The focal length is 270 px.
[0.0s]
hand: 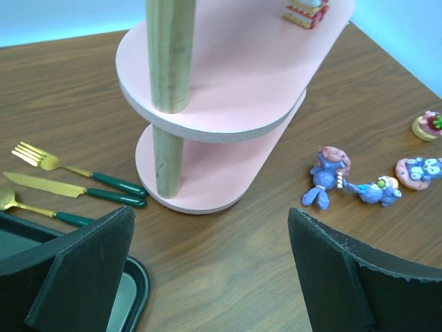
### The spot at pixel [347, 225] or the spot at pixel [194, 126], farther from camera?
spot at pixel [347, 225]

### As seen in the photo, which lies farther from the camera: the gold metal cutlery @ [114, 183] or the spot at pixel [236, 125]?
gold metal cutlery @ [114, 183]

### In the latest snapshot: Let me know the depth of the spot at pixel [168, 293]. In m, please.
0.321

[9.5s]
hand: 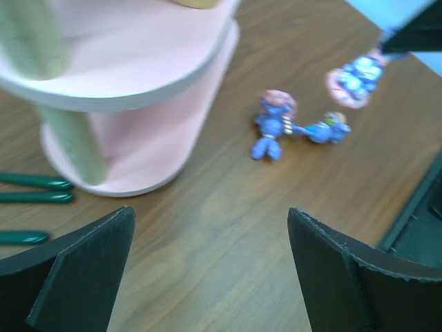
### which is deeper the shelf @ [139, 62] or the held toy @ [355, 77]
held toy

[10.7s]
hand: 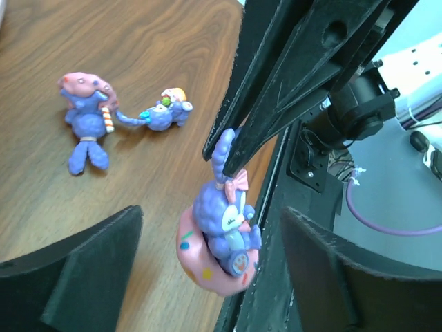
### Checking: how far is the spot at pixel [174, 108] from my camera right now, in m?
0.324

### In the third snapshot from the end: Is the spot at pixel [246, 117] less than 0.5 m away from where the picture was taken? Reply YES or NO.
YES.

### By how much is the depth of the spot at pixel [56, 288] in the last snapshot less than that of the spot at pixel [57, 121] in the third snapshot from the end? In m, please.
0.350

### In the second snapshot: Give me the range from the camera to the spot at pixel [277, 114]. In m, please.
0.377

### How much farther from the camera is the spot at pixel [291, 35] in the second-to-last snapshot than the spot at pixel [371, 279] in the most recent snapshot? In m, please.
0.467

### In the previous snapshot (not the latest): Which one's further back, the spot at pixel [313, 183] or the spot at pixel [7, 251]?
spot at pixel [313, 183]

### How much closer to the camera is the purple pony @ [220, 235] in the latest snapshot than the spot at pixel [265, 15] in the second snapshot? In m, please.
0.385

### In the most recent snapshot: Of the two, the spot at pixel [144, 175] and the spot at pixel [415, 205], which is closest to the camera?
spot at pixel [144, 175]

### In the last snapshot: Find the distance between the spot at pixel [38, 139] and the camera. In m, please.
0.271

